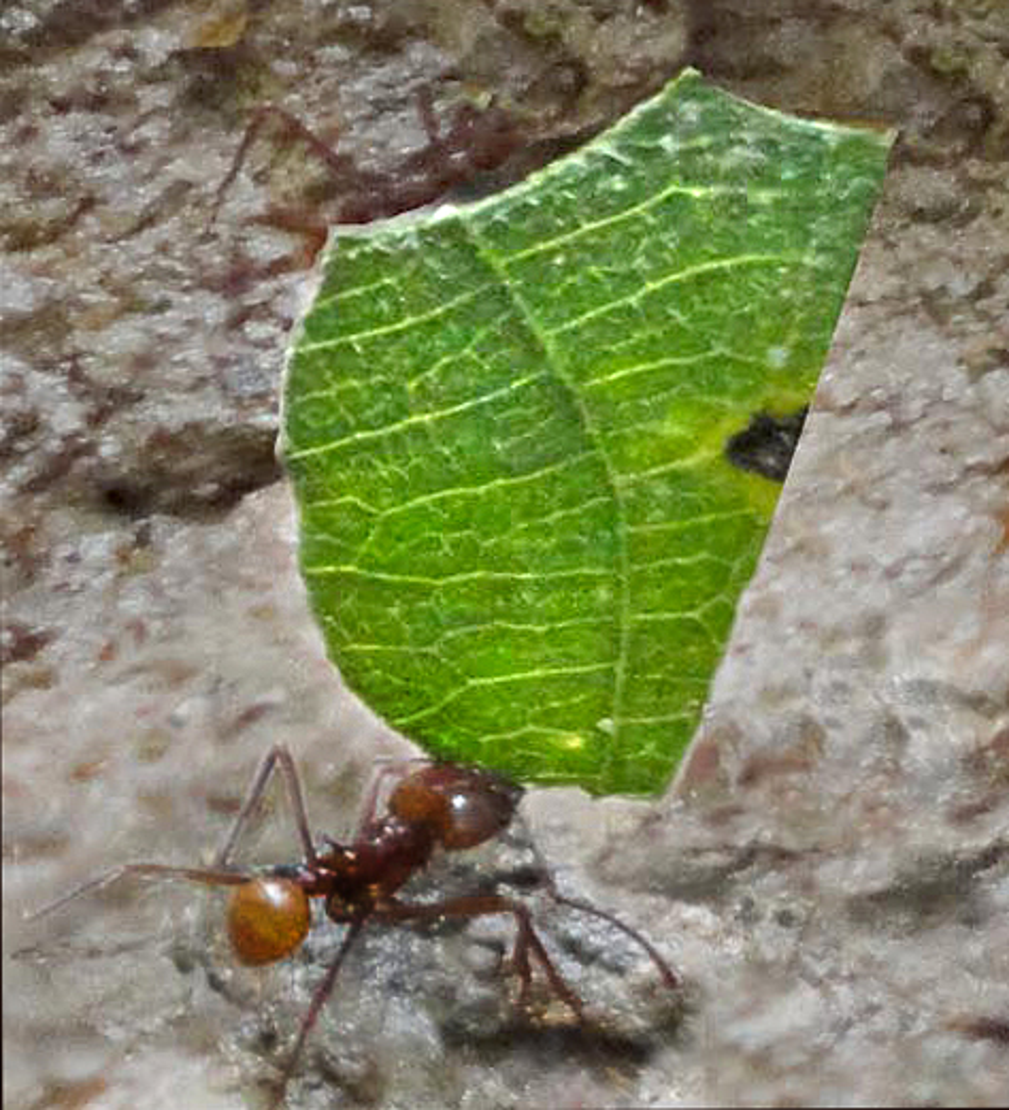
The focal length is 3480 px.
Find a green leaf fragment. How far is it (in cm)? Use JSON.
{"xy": [565, 431], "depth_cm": 9.8}
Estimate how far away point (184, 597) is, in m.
0.101
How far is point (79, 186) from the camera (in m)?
0.104
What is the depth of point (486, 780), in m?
0.100
